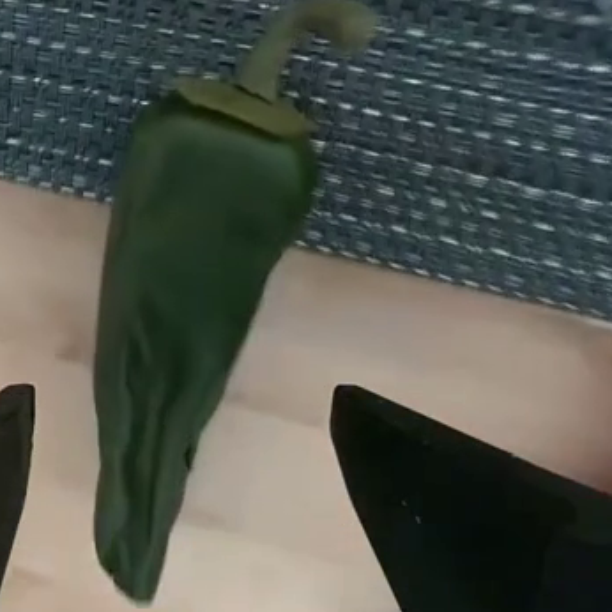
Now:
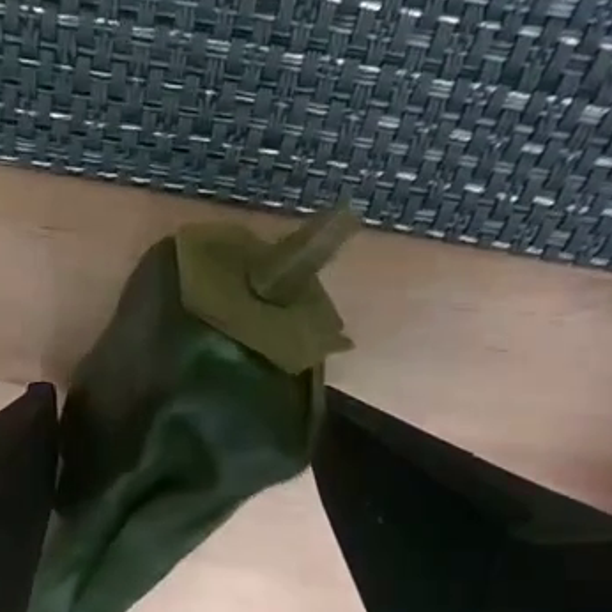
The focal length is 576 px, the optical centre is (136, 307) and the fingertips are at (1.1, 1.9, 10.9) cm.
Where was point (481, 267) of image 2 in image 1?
[457, 300]
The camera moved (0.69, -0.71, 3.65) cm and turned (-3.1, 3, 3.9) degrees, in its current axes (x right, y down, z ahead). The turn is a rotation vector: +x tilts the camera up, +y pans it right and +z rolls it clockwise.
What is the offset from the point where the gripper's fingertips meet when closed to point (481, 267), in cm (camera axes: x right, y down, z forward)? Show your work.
Match in image 1: (457, 300)
Lens distortion: small
Corrected for the turn = (457, 300) rotated by (3.1, -3, -3.9) degrees = (417, 249)
Shift in x = 417 - 481 = -64 px
Pixels from centre = 417 - 136 = 281 px
Depth = (focal length · move right - pixels from centre · move ahead) / shift = (576 · 0.69 - 281 · 3.65) / (-64) = (397.44 - 1025.65) / (-64) = -628.21 / (-64) = 9.8 cm
Right of the camera = (x - centre x) · depth / focal length = (481 - 136) · 9.8 / 576 = 5.9 cm
Down from the camera = (y - centre y) · depth / focal length = (267 - 307) · 9.8 / 576 = -0.7 cm
Offset = (right, down, depth) - fingertips = (5.9, -0.7, 9.8) - (1.1, 1.9, 10.9) = (4.8, -2.6, -1.1) cm
Between the fingers? no
